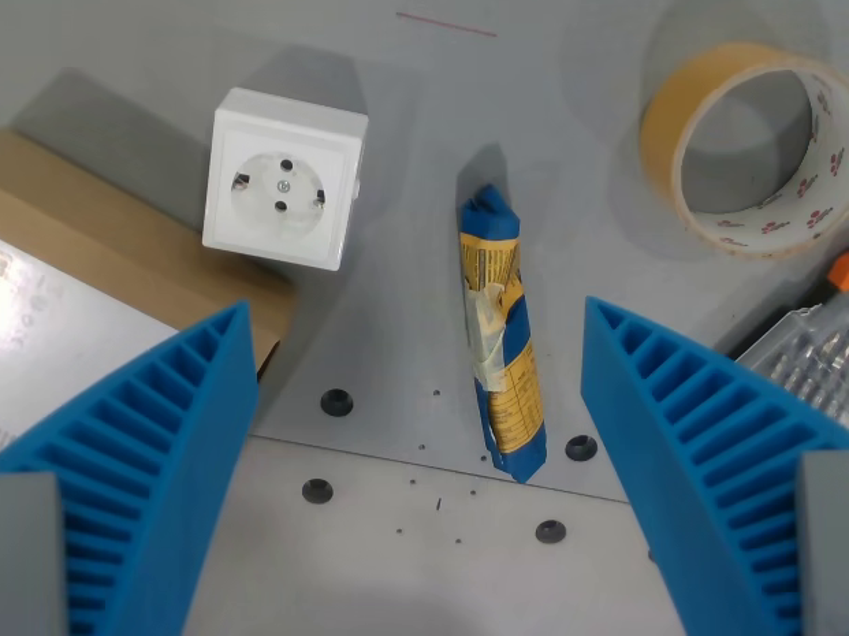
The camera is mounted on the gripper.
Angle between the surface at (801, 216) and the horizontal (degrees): 84
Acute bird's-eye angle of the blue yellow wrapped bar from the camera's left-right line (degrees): 80
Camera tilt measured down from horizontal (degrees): 64
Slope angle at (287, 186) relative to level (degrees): 7
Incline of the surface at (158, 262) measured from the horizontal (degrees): 86
